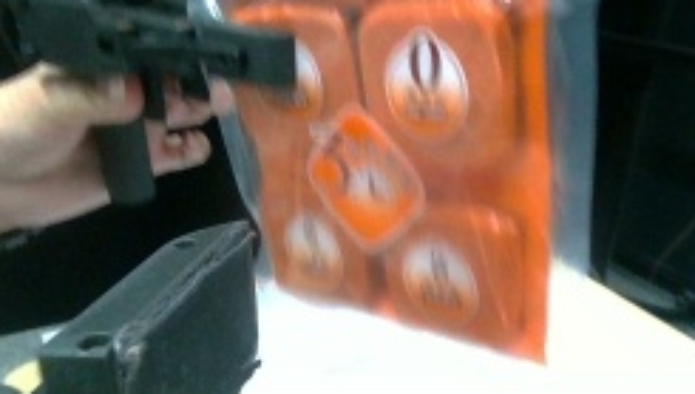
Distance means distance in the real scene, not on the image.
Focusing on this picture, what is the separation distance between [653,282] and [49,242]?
1.55 metres

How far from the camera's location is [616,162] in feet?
5.38

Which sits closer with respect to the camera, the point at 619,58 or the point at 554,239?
the point at 554,239

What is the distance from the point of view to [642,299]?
1712mm

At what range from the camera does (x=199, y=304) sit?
0.08 meters

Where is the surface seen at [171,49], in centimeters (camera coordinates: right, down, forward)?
(-6.8, -5.8, 26.0)

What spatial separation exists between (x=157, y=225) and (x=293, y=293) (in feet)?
4.09

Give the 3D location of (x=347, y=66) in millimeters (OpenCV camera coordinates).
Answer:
(1, -51, 247)

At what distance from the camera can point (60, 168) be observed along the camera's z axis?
33.5 centimetres

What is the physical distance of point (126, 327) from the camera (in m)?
0.07

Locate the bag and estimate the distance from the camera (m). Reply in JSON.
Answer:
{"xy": [409, 145], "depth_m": 0.243}

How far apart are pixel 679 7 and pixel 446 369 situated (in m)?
1.43

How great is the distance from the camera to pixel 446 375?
52.6 centimetres

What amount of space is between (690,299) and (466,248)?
1729 millimetres

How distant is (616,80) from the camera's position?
158.3cm

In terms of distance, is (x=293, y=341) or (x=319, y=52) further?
(x=293, y=341)

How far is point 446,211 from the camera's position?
0.806 feet
